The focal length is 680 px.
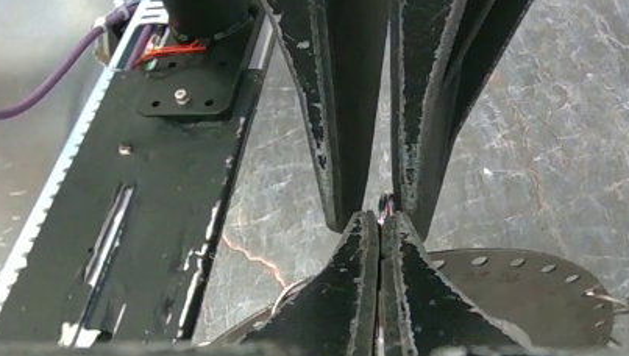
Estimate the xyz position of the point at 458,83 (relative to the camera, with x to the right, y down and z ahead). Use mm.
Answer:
(36, -23, 164)

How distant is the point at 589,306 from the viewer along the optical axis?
1.107 feet

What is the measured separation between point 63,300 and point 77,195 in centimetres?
7.7

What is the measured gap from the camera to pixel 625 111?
410 mm

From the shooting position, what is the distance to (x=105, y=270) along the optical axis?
1.379 ft

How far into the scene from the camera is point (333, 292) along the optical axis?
0.321ft

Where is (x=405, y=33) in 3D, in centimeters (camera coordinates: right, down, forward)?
(1.8, -2.8, 13.1)

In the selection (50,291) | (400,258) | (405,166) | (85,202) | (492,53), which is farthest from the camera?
(85,202)

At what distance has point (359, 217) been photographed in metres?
0.140

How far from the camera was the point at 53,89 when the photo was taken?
0.538 metres

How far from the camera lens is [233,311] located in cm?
38.6

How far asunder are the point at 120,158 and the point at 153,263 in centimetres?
9.2

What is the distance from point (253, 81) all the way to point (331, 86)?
35.9 centimetres

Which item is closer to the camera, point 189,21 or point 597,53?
point 597,53

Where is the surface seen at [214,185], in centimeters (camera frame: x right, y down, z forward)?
(-6.2, 0.4, 44.3)

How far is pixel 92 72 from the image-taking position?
21.38 inches

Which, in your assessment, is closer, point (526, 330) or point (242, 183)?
point (526, 330)

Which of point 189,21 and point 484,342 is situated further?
point 189,21

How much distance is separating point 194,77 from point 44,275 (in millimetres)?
168

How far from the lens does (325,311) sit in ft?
0.301

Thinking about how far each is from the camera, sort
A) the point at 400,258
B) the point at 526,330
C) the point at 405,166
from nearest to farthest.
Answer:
the point at 400,258, the point at 405,166, the point at 526,330

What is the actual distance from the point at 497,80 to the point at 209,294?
0.762 ft

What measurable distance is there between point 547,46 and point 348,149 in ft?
1.159
